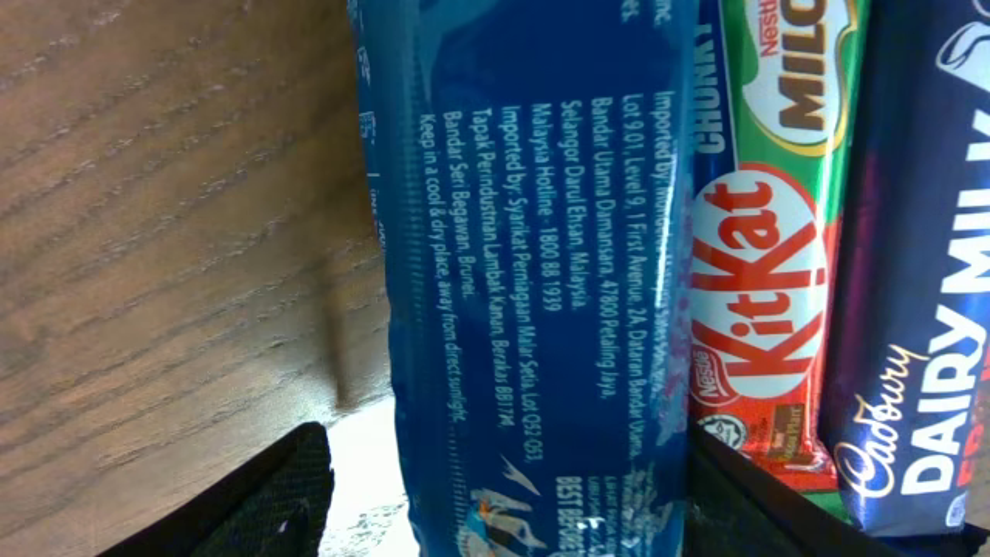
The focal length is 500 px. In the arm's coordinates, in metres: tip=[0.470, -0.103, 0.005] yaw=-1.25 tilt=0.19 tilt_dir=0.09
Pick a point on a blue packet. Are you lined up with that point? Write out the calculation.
Blue packet: pixel (526, 232)
Where the gripper would land: (489, 460)
Offset right in the image ≈ 0.003 m
Offset up in the image ≈ 0.047 m
Image right, in the arm's axes = (cos(yaw), sin(yaw)) = (cos(-1.25), sin(-1.25)) = (0.315, -0.949)
Image up, in the arm's axes = (-sin(yaw), cos(yaw)) = (0.949, 0.315)
Move = offset right × image right + offset up × image up = 0.003 × (0.315, -0.949) + 0.047 × (0.949, 0.315) = (0.046, 0.012) m
Goal = tip + move = (0.470, -0.103) + (0.046, 0.012) = (0.516, -0.091) m
Length of the move = √(0.046² + 0.012²) = 0.048 m
Lined up (within 0.02 m)? 0.048 ≥ 0.02, so no
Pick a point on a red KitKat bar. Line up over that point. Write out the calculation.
Red KitKat bar: pixel (758, 263)
Where the gripper would land: (489, 460)
Offset right in the image ≈ 0.044 m
Offset up in the image ≈ 0.039 m
Image right, in the arm's axes = (cos(yaw), sin(yaw)) = (cos(-1.25), sin(-1.25)) = (0.315, -0.949)
Image up, in the arm's axes = (-sin(yaw), cos(yaw)) = (0.949, 0.315)
Move = offset right × image right + offset up × image up = 0.044 × (0.315, -0.949) + 0.039 × (0.949, 0.315) = (0.051, -0.029) m
Goal = tip + move = (0.470, -0.103) + (0.051, -0.029) = (0.521, -0.132) m
Length of the move = √(0.051² + (-0.029)²) = 0.059 m
Lined up before moving (within 0.02 m)? 0.059 ≥ 0.02, so no
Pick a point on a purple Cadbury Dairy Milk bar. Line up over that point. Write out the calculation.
Purple Cadbury Dairy Milk bar: pixel (928, 311)
Where the gripper would land: (489, 460)
Offset right in the image ≈ 0.077 m
Offset up in the image ≈ 0.029 m
Image right, in the arm's axes = (cos(yaw), sin(yaw)) = (cos(-1.25), sin(-1.25)) = (0.315, -0.949)
Image up, in the arm's axes = (-sin(yaw), cos(yaw)) = (0.949, 0.315)
Move = offset right × image right + offset up × image up = 0.077 × (0.315, -0.949) + 0.029 × (0.949, 0.315) = (0.052, -0.064) m
Goal = tip + move = (0.470, -0.103) + (0.052, -0.064) = (0.522, -0.167) m
Length of the move = √(0.052² + (-0.064)²) = 0.082 m
Lined up before moving (within 0.02 m)? 0.082 ≥ 0.02, so no
